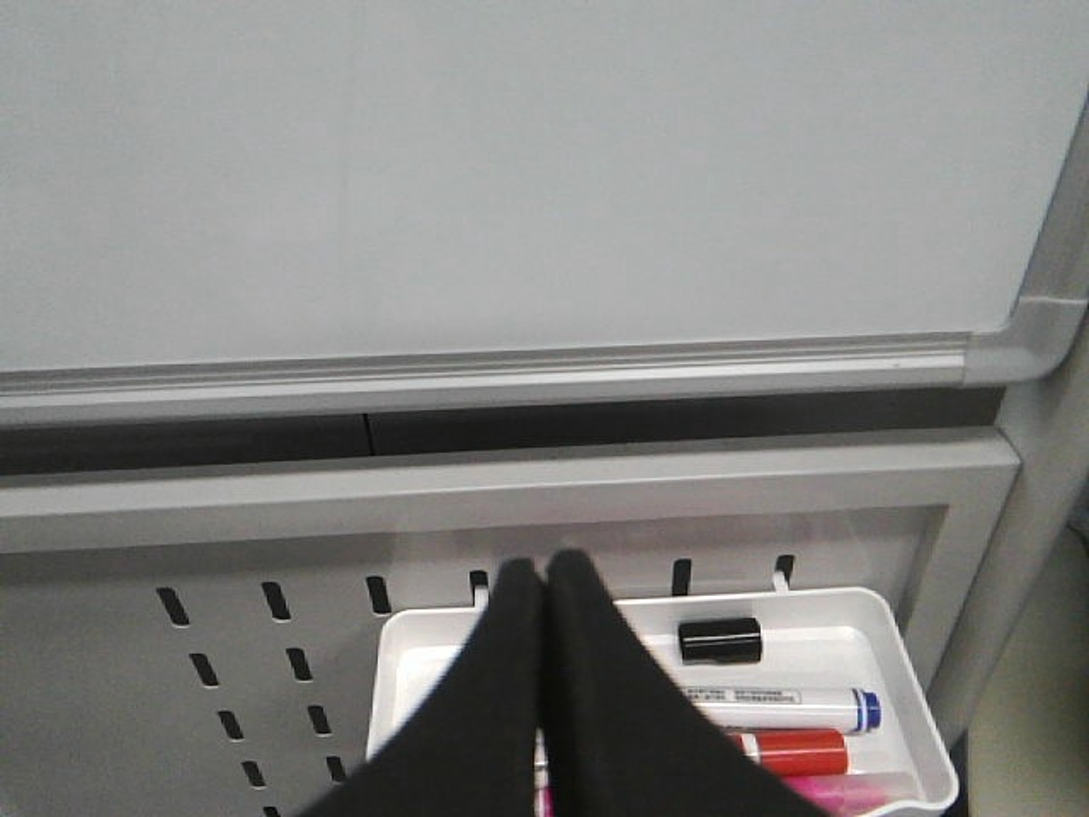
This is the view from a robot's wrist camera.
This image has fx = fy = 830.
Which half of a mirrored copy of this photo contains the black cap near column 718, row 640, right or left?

left

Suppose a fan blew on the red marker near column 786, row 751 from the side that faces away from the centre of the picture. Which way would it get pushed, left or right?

left

